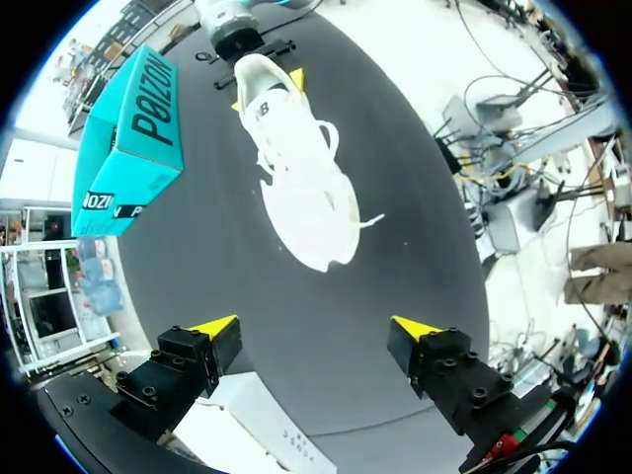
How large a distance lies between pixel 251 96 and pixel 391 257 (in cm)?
29.2

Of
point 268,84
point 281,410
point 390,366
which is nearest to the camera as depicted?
point 268,84

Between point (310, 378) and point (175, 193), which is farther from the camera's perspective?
point (175, 193)

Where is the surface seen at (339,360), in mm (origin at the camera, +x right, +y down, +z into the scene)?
(33, 178, 276)

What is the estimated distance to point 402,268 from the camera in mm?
261

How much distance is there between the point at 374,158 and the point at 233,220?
0.223 metres

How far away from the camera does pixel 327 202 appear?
0.675 feet

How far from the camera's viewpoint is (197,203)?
30.7 cm

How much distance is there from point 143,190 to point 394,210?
43.0 cm

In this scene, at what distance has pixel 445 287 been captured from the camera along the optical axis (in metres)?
0.251

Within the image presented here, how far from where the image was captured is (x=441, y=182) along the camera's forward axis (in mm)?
248

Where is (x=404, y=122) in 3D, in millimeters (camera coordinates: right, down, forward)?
(130, -177, 254)

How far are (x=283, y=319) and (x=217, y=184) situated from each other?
234 millimetres

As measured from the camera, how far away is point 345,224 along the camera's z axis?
21.1cm

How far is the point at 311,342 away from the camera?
0.281m

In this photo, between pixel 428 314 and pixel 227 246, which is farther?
pixel 227 246

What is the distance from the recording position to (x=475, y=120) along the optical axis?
586 millimetres

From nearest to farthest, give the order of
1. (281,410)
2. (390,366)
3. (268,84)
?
(268,84) → (390,366) → (281,410)

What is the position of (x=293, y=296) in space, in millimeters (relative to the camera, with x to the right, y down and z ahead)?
(-32, 76, 284)

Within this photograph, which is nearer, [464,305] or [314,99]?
[464,305]

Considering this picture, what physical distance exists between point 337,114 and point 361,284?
0.249 metres

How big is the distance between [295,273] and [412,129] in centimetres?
27.0

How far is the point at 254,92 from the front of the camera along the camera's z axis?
22.6cm
